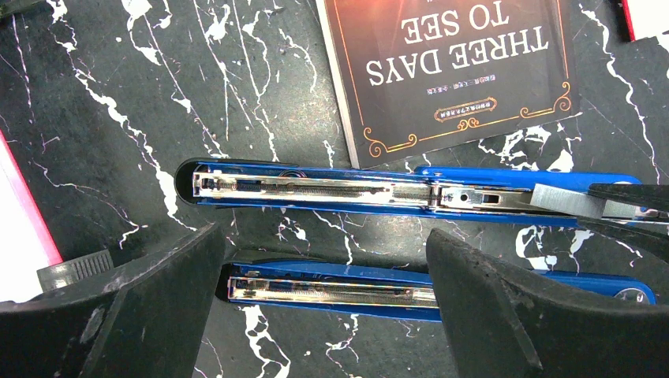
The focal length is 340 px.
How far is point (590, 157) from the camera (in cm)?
21.9
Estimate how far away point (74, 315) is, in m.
0.063
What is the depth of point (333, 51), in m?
0.183
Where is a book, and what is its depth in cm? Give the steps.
Position in the image: (454, 72)
Endpoints: (334, 85), (569, 37)
Apparent size = sqrt((569 - 334)**2 + (85 - 37)**2) = 240 px
Real size ~ 14.3 cm
Distance from the camera = focal length * real size / apparent size = 340 * 14.3 / 240 = 20.3 cm
